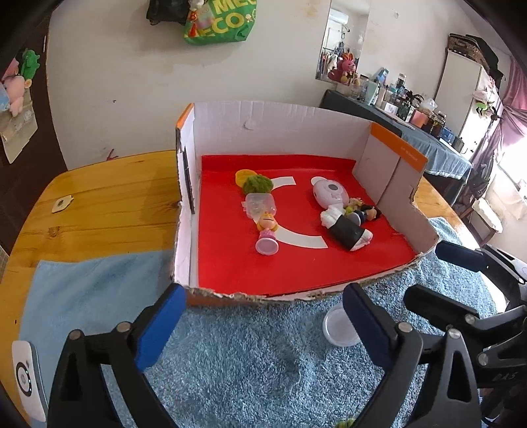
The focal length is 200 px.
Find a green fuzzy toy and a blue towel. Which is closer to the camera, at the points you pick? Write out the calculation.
Green fuzzy toy: at (259, 184), depth ≈ 24.1 cm
Blue towel: at (263, 362), depth ≈ 13.3 cm
Depths: 13.3 < 24.1
Answer: blue towel
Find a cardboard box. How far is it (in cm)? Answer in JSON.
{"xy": [250, 132], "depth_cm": 25.8}
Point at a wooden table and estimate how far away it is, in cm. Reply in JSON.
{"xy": [99, 198], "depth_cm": 23.9}
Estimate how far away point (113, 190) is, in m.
0.252
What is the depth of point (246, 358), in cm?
13.3
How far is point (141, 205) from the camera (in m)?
0.237
